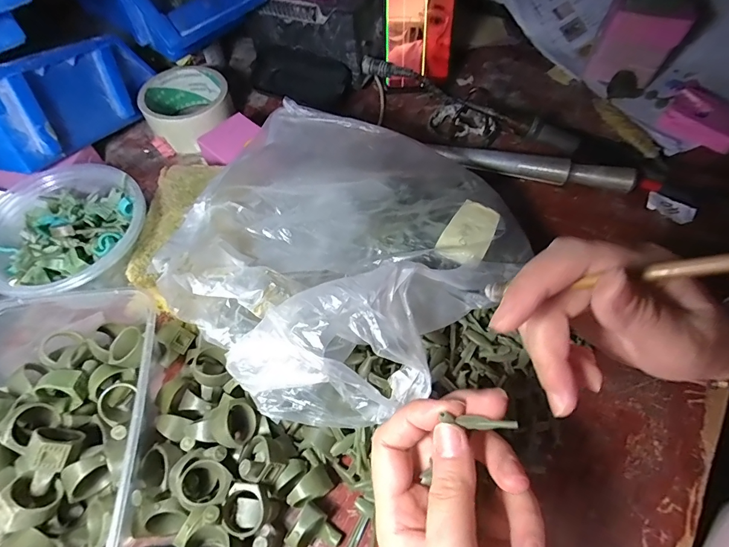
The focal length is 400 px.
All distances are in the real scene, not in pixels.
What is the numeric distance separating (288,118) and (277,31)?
0.596 ft

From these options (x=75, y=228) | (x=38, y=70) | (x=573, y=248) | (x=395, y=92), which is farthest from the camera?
(x=395, y=92)

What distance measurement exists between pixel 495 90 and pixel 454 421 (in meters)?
0.417

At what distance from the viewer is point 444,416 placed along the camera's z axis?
0.190m

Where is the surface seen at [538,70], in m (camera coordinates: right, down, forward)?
(0.213, -0.248, 0.495)

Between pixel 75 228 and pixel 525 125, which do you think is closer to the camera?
pixel 75 228

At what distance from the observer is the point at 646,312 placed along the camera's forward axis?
165 mm

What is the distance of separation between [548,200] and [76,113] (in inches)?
17.36

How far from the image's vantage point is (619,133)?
1.398 feet

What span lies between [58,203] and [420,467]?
0.319 meters

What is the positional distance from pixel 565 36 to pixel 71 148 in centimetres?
56.5

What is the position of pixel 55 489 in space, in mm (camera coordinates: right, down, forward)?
(-168, 118, 220)

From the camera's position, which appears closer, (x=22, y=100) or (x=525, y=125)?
(x=22, y=100)

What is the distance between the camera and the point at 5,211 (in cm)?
32.7

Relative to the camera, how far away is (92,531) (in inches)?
8.81

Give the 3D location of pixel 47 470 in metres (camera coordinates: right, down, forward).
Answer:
(-0.168, 0.104, 0.214)

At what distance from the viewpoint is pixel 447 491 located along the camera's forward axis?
17.4cm

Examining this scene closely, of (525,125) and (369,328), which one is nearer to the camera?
(369,328)

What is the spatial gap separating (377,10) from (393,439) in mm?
419

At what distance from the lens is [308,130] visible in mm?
318

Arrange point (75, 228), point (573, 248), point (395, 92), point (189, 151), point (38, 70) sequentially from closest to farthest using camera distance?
1. point (573, 248)
2. point (75, 228)
3. point (38, 70)
4. point (189, 151)
5. point (395, 92)

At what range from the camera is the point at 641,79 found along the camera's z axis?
1.515 feet

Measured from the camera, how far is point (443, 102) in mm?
445
